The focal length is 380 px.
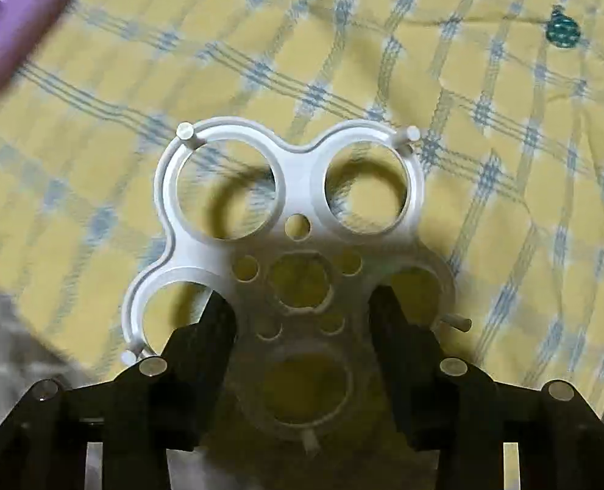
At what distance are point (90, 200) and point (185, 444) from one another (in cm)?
14.2

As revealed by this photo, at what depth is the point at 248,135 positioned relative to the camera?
0.117 m

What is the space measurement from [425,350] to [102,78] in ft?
0.687

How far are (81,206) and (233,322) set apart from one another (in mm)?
113

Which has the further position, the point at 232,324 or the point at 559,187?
the point at 559,187

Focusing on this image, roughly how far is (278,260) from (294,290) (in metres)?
0.015

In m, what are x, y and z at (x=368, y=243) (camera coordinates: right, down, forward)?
(0.021, 0.000, 0.120)

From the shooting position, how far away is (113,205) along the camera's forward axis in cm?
16.6

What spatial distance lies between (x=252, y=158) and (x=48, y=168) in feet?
0.377

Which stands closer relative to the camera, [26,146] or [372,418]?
[372,418]

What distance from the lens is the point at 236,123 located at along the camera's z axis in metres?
0.116

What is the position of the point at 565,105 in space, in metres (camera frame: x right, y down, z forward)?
(0.179, -0.088, 0.195)

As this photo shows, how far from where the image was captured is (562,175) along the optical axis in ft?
0.613

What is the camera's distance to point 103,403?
2.77 inches

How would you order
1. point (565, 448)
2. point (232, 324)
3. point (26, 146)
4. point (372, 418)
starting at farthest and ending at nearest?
point (26, 146) > point (372, 418) > point (232, 324) > point (565, 448)

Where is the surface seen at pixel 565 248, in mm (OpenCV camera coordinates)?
(151, 7, 178)

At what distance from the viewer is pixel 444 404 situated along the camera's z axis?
71mm

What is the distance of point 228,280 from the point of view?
0.381 feet

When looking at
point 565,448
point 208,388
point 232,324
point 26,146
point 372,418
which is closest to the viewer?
point 565,448

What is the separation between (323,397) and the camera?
0.139 meters

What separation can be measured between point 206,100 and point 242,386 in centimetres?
13.8

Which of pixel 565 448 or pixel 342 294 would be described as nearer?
pixel 565 448

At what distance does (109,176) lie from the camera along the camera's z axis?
0.552 ft
